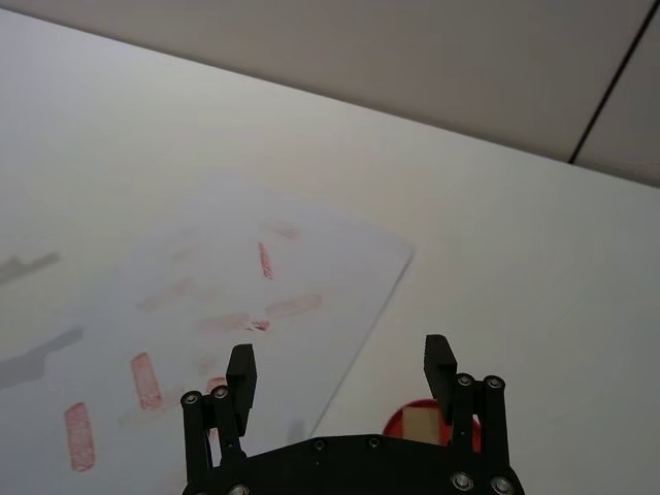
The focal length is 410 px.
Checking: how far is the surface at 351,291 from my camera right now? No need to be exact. about 30 centimeters
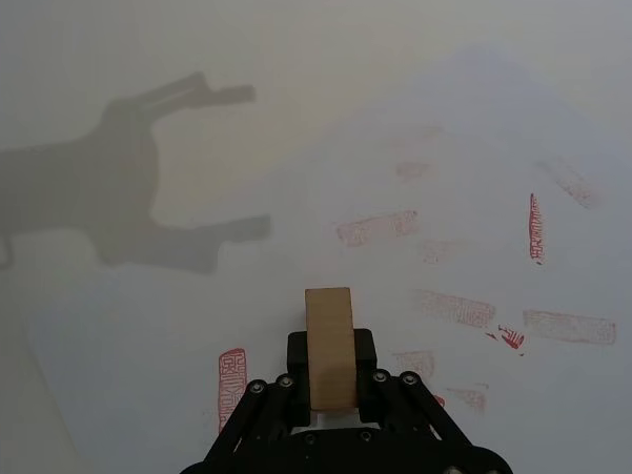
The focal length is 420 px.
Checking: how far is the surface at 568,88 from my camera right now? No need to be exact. about 22 centimeters
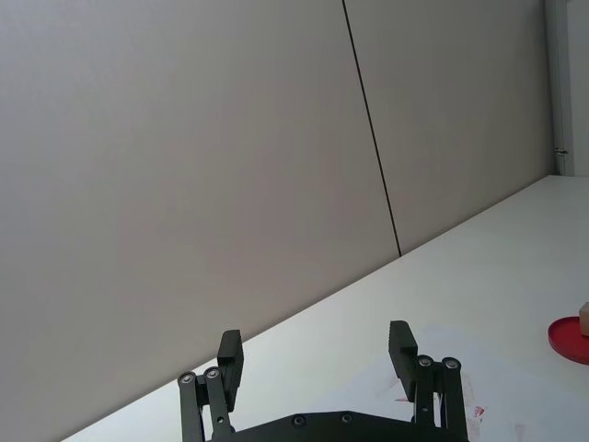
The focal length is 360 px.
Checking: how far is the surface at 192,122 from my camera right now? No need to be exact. about 43 centimeters
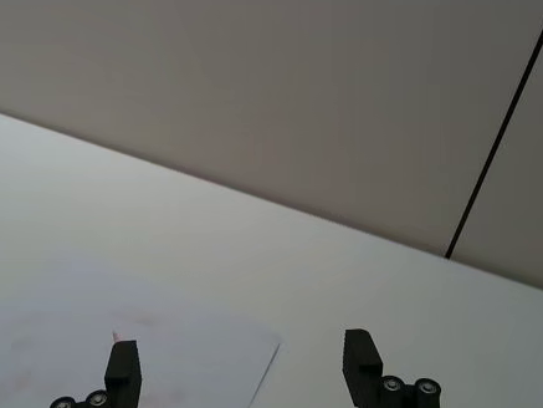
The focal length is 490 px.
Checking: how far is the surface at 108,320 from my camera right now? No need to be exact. about 36 centimeters
